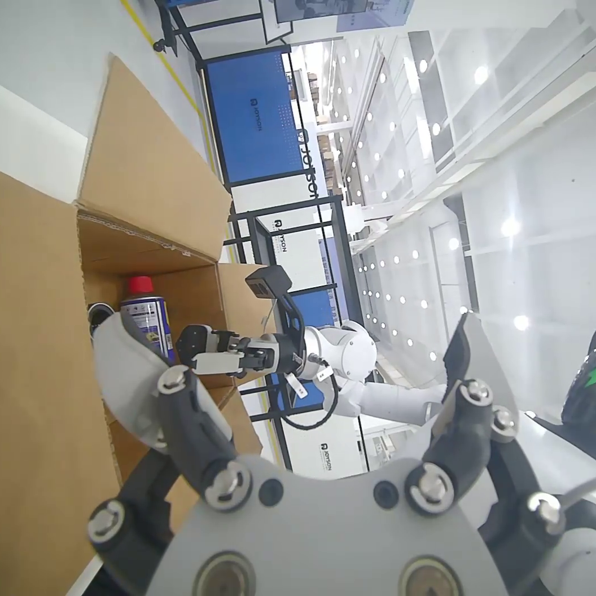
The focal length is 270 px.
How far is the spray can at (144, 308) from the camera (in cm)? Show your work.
Actual size ≈ 14.3 cm
Edges: (128, 281), (174, 356)
Apparent size = √((174 - 128)² + (356 - 281)²) = 88 px
Depth = focal length × actual size / apparent size = 270 × 14.3 / 88 = 43.9 cm
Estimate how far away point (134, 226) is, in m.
0.249
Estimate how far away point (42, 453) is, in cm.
12.3
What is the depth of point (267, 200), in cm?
340.3
